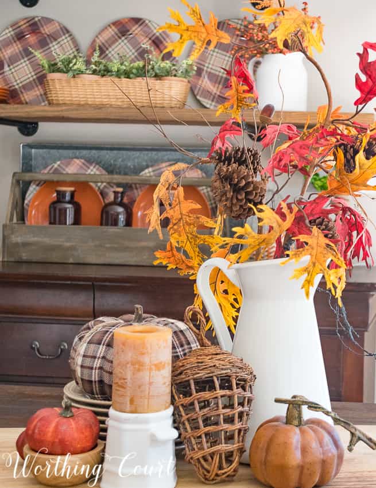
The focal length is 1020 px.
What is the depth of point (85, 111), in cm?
329.8
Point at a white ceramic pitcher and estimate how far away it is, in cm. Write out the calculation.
Pixel: (271, 335)
Edge pixels: (245, 263), (309, 416)
Size in the image = sqrt((309 - 245)**2 + (416 - 263)**2) = 166 px
True size ~ 22.7 cm
Depth = focal length * true size / size in the image = 1020 * 22.7 / 166 = 139.5 cm
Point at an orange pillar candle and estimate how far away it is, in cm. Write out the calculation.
Pixel: (142, 368)
Edge pixels: (140, 412), (144, 325)
Size in the image = sqrt((144 - 140)**2 + (412 - 325)**2) = 87 px
True size ~ 11.2 cm
Depth = focal length * true size / size in the image = 1020 * 11.2 / 87 = 131.3 cm
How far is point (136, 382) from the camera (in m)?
1.30
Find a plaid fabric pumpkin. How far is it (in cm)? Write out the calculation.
Pixel: (102, 351)
Edge pixels: (70, 367), (187, 326)
Size in the image = sqrt((187 - 70)**2 + (367 - 326)**2) = 124 px
True size ~ 18.0 cm
Depth = focal length * true size / size in the image = 1020 * 18.0 / 124 = 148.1 cm
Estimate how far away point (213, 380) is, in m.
1.34
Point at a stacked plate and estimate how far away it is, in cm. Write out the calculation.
Pixel: (98, 409)
Edge pixels: (64, 391), (182, 450)
Size in the image = sqrt((182 - 64)**2 + (450 - 391)**2) = 132 px
True size ~ 19.0 cm
Depth = focal length * true size / size in the image = 1020 * 19.0 / 132 = 146.8 cm
